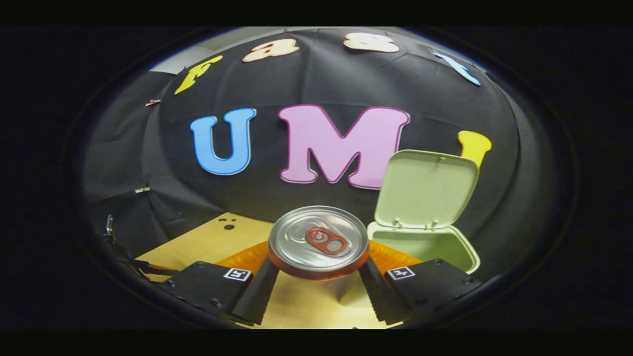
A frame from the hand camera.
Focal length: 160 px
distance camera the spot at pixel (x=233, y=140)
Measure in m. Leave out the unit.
0.49

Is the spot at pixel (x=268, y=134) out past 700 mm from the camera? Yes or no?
No

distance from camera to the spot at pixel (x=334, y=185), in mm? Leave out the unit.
500

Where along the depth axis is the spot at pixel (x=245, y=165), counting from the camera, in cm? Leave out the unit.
53

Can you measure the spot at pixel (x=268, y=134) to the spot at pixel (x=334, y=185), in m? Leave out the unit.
0.28

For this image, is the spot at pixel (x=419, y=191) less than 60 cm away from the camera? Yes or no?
Yes

